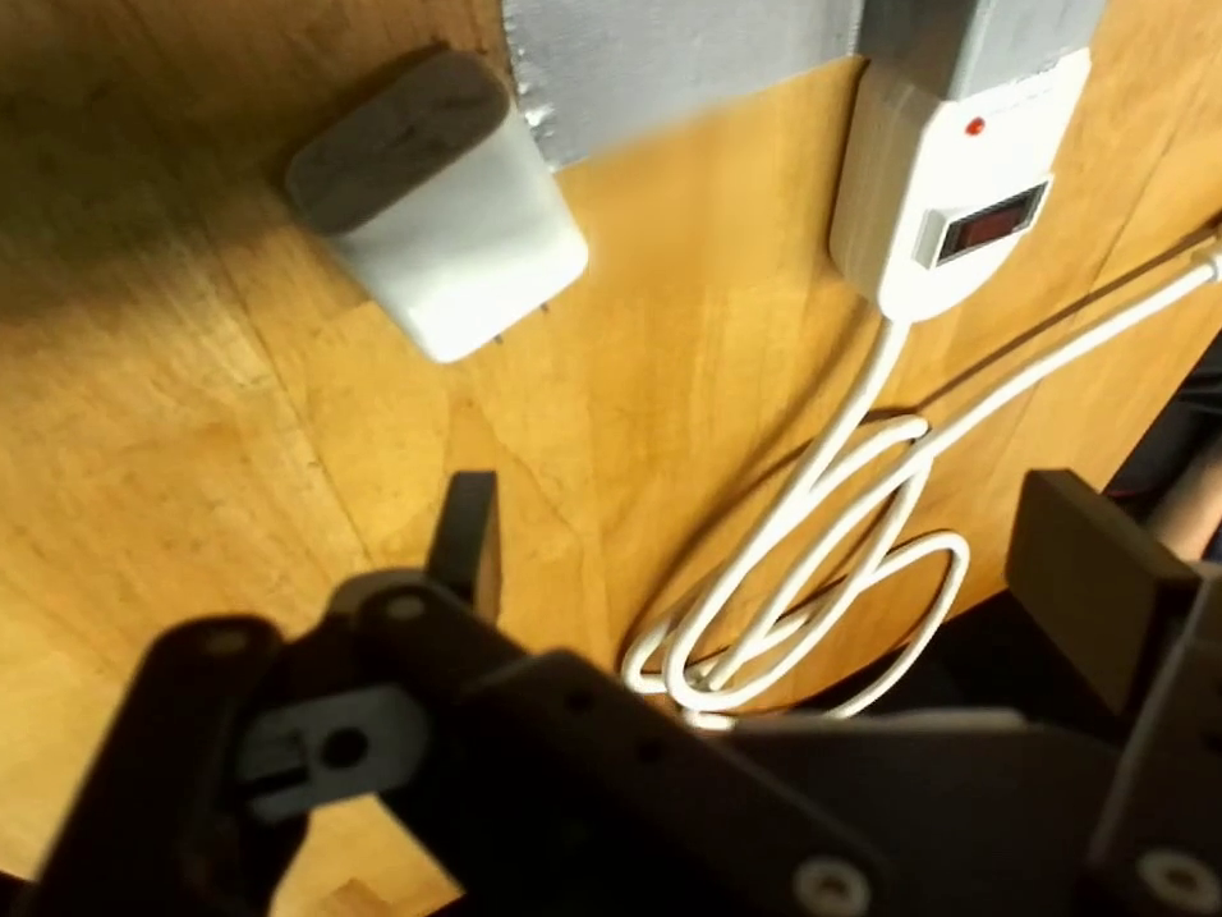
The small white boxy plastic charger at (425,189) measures 40 mm across.
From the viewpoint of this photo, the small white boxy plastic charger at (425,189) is 159 mm away.
